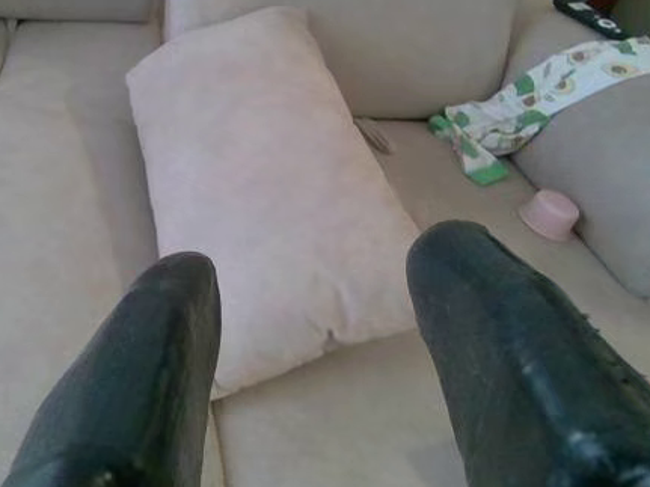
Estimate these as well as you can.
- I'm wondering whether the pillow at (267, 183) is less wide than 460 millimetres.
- yes
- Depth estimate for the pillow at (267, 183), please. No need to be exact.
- 641 millimetres
